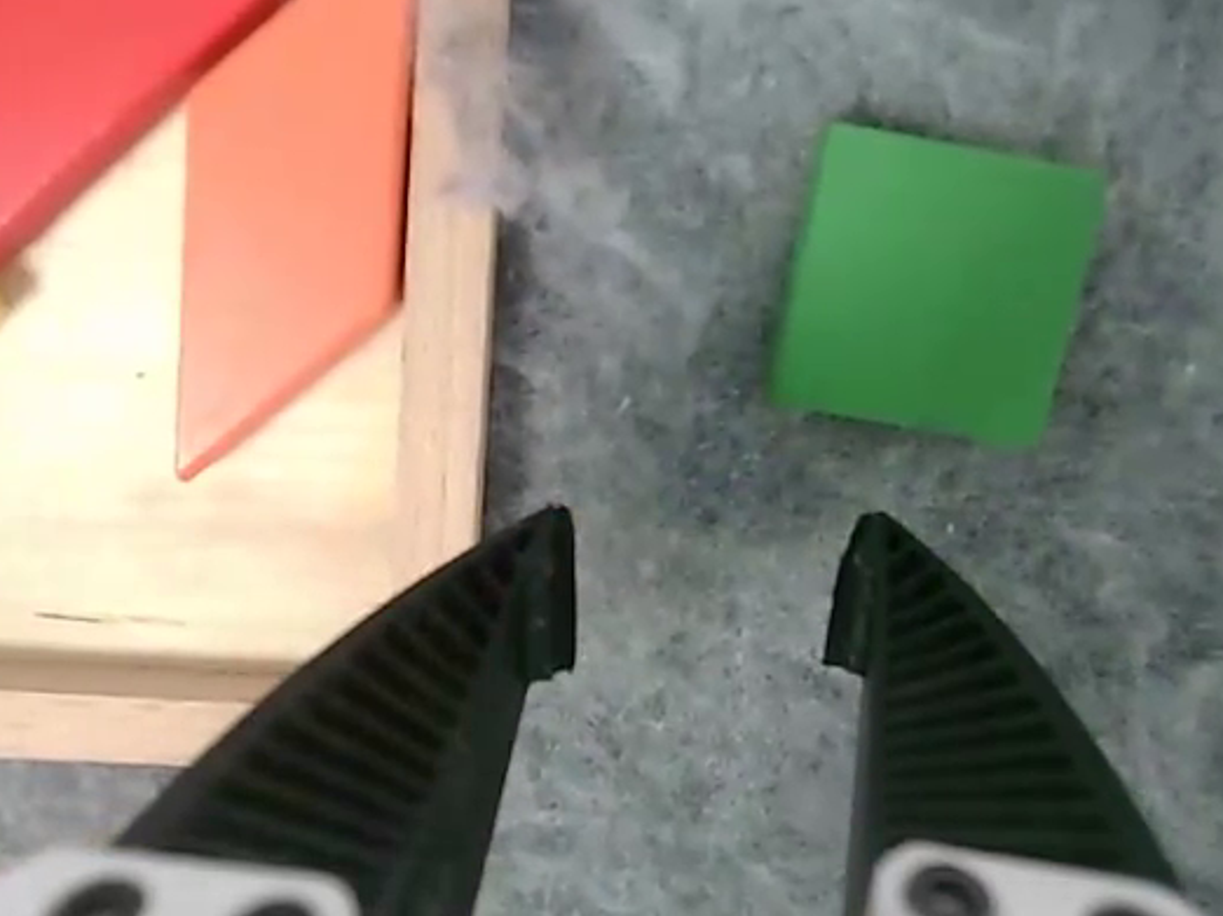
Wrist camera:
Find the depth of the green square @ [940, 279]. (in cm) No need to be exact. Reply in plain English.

The distance between the lens and the green square @ [940, 279] is 14 centimeters.

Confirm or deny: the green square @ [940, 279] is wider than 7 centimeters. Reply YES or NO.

NO

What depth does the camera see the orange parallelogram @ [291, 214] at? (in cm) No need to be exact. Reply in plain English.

From the viewpoint of this photo, the orange parallelogram @ [291, 214] is 14 centimeters away.

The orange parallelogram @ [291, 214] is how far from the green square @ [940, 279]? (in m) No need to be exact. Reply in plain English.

A straight line from the green square @ [940, 279] to the orange parallelogram @ [291, 214] would be 0.08 meters long.

